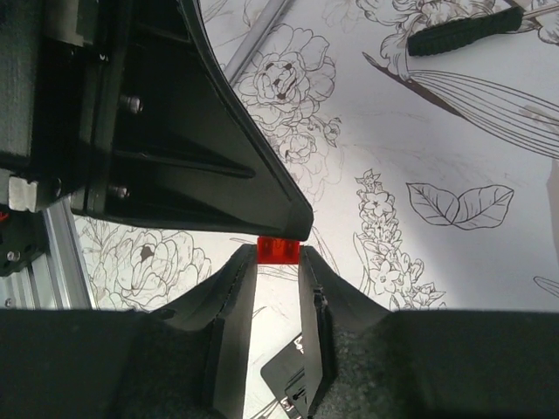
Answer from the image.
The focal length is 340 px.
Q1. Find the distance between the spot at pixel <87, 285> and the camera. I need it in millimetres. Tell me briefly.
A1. Maybe 339 millimeters.

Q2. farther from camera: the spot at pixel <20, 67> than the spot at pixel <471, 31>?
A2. no

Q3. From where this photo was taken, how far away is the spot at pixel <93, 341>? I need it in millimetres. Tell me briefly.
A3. About 33 millimeters from the camera.

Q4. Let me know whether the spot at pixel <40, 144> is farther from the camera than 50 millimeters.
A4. yes

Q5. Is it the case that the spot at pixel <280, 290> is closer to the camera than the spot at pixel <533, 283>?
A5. no

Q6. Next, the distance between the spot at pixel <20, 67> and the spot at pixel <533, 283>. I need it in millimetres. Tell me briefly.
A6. I get 264 millimeters.

